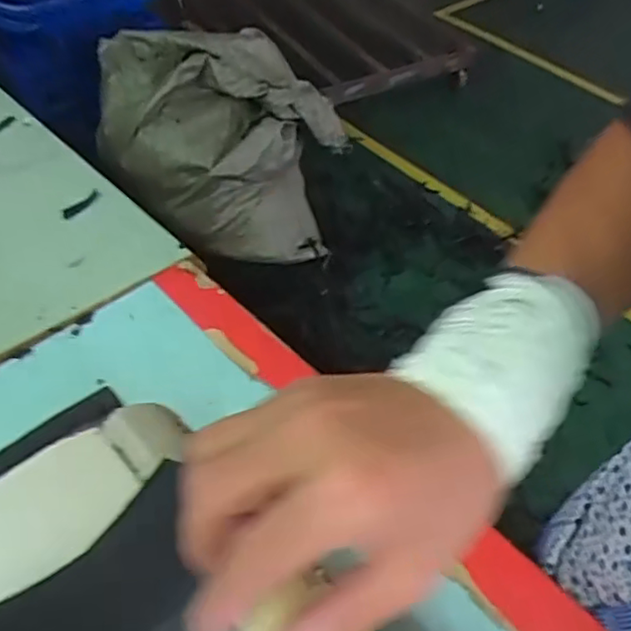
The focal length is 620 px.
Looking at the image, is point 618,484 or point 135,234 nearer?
point 618,484

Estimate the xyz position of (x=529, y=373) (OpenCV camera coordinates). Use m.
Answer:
(0.081, 0.022, 0.235)

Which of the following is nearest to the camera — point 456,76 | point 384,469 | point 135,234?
point 384,469

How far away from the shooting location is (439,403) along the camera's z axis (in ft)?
0.738

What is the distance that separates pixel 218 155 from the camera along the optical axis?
154.6 cm

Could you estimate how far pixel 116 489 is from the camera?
0.314m

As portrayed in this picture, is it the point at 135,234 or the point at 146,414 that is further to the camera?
the point at 135,234

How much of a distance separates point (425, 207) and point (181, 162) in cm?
74.8

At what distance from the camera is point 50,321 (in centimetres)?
55.9

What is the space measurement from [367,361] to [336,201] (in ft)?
1.707

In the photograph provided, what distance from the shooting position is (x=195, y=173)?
1.526 meters

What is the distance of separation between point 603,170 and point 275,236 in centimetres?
138.5

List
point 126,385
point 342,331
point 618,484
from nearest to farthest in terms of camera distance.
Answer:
point 618,484, point 126,385, point 342,331

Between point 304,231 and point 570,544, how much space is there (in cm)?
132.4

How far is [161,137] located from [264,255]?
1.275 ft

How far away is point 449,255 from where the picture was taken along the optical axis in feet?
5.771

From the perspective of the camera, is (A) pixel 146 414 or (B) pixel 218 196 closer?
(A) pixel 146 414

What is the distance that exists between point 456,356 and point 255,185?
4.620 ft

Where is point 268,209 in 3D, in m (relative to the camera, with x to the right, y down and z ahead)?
(-0.123, -0.278, 1.637)

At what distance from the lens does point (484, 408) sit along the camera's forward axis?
22.6 centimetres

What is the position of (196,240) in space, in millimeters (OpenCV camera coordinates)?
(-308, -192, 1609)

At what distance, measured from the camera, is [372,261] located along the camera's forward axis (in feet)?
5.629

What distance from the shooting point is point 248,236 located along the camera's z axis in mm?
1630
